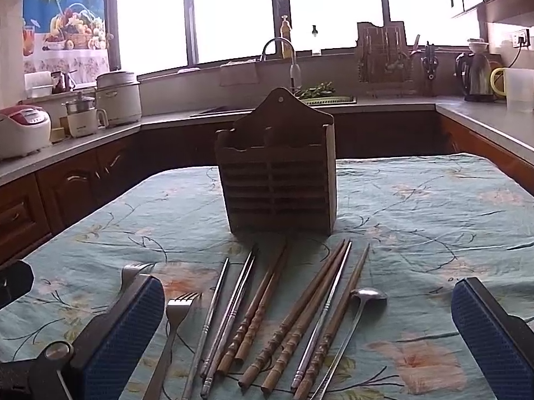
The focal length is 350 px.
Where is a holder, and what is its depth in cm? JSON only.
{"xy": [278, 175], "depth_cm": 43.0}
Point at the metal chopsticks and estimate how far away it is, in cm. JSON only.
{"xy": [206, 327], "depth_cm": 27.4}
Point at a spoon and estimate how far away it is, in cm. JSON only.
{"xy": [334, 364], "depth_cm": 22.6}
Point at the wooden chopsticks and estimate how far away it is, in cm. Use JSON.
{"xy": [288, 323], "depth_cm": 27.2}
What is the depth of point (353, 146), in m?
1.497
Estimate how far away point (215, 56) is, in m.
2.209
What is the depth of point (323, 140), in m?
0.405
